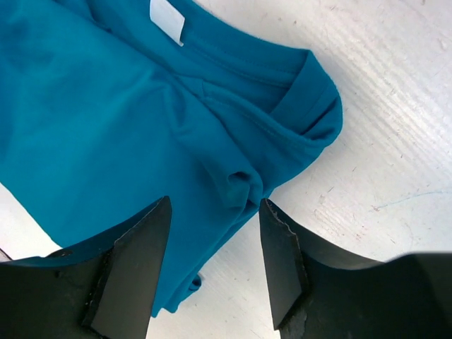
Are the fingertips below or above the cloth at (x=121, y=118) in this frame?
Below.
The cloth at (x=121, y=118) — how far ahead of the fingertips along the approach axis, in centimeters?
5.1 centimeters.
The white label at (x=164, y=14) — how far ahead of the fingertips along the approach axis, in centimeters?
8.9 centimeters.
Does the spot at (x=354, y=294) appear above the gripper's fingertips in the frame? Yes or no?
No.
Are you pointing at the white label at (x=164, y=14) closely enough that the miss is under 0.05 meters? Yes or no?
No.
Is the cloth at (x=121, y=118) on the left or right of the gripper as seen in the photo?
Left.
